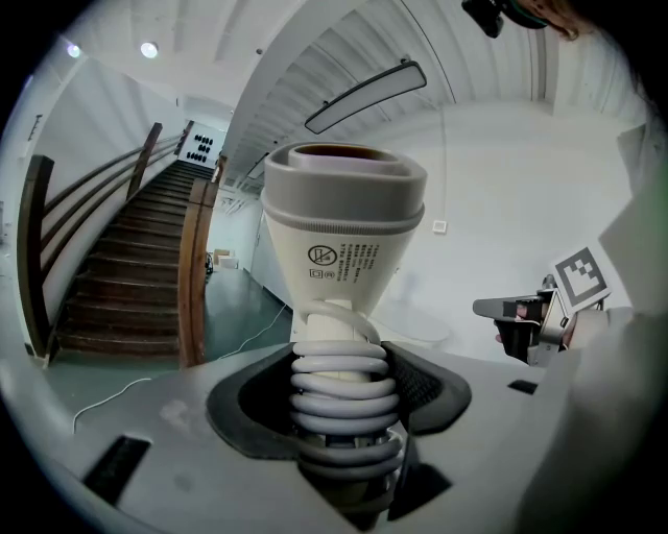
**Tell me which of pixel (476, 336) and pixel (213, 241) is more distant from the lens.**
pixel (213, 241)

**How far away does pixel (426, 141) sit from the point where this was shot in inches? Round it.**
41

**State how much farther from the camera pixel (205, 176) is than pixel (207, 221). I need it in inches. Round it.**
85

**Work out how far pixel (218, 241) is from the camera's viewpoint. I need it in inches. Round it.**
212

